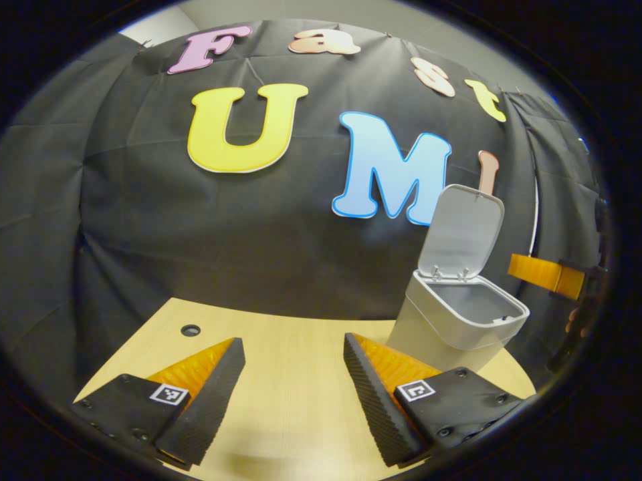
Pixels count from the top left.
which is nearer, the grey desktop bin at (451,320) or the wooden table at (278,401) the grey desktop bin
checking depth order, the spot at (380,116) or the spot at (451,291) nearer the camera? the spot at (451,291)
What distance separates the wooden table at (278,401) from the spot at (275,323)? No need to be exact. about 31 cm
